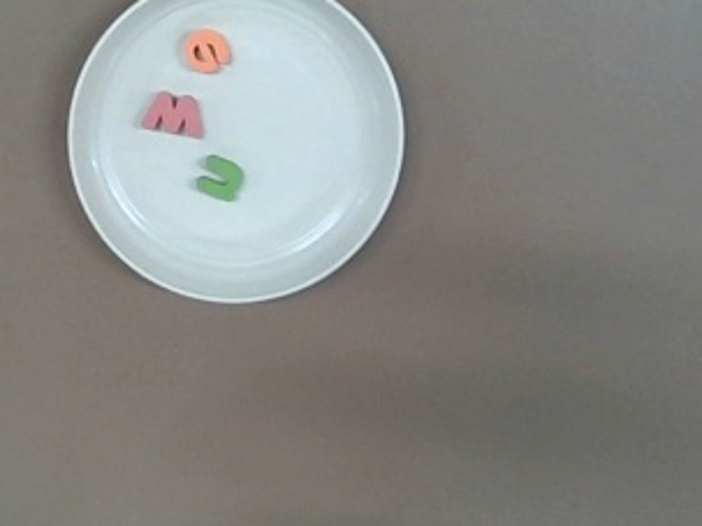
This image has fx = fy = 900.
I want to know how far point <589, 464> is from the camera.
about 0.652 meters
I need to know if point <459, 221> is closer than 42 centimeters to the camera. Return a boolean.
false
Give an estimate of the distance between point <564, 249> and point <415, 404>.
about 0.141 meters
